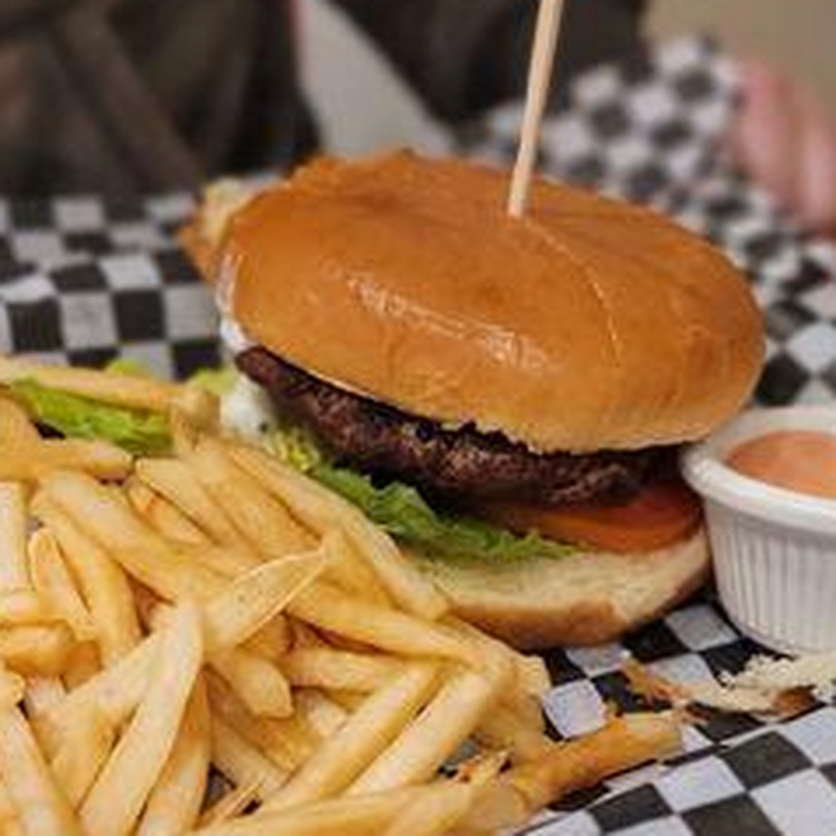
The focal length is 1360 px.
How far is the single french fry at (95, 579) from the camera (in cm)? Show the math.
Edges: (56, 512), (114, 663)
Actual size ≈ 2.7 cm
Apparent size = √((114 − 56)² + (663 − 512)²) = 162 px
Depth = focal length × actual size ÷ apparent size = 1360 × 2.7 ÷ 162 = 22.7 cm
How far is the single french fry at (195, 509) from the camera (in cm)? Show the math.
Edges: (142, 458), (252, 549)
Actual size ≈ 2.7 cm
Apparent size = √((252 − 142)² + (549 − 458)²) = 143 px
Depth = focal length × actual size ÷ apparent size = 1360 × 2.7 ÷ 143 = 25.7 cm
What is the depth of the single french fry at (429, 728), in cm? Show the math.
Edges: (489, 672), (376, 793)
Actual size ≈ 2.6 cm
Apparent size = √((489 − 376)² + (793 − 672)²) = 166 px
Depth = focal length × actual size ÷ apparent size = 1360 × 2.6 ÷ 166 = 21.3 cm
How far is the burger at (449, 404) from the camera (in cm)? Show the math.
Edges: (220, 335), (765, 335)
Actual size ≈ 10.8 cm
Apparent size = 765 − 220 = 545 px
Depth = focal length × actual size ÷ apparent size = 1360 × 10.8 ÷ 545 = 27.0 cm
